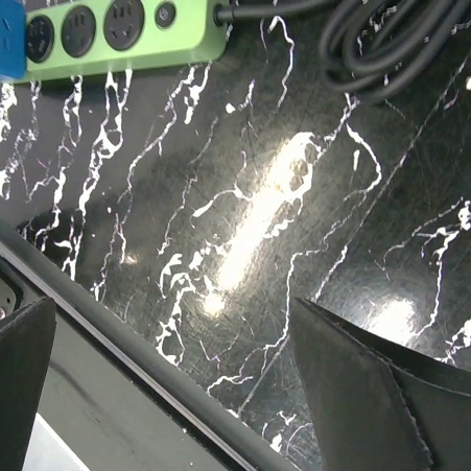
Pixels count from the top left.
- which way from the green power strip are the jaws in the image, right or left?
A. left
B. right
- B.
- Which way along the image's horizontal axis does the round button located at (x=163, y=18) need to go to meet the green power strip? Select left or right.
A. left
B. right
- A.
